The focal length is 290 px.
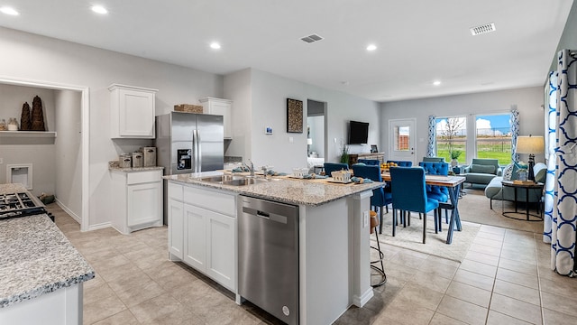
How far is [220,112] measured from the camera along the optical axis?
543cm

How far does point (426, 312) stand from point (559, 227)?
171cm

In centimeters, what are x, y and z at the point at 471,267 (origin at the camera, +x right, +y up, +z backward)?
(187, -107, -293)

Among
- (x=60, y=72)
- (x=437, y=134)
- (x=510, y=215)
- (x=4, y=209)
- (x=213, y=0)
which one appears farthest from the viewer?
(x=437, y=134)

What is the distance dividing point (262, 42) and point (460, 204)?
193 inches

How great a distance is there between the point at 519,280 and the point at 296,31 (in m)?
3.57

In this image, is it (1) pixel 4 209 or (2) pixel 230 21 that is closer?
(1) pixel 4 209

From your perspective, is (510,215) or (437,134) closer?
(510,215)

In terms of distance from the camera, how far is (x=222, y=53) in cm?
451

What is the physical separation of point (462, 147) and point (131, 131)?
8.62 meters

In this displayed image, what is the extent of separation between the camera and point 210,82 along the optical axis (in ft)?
18.5

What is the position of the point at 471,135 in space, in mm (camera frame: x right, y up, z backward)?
(5303, 769, -8320)

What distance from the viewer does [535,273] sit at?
276cm

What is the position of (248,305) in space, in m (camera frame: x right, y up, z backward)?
(-0.32, -1.14, -2.29)

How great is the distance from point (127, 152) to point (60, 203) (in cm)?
253

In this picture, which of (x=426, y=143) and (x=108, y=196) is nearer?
(x=108, y=196)

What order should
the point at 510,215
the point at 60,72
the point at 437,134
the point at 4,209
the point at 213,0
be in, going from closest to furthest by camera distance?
the point at 4,209 < the point at 213,0 < the point at 60,72 < the point at 510,215 < the point at 437,134

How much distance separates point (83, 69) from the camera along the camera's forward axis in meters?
4.12

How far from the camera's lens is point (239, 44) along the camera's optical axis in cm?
415

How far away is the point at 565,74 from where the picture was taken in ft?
8.82

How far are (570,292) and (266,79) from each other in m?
5.03

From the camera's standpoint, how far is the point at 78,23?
340 cm

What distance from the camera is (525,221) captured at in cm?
454
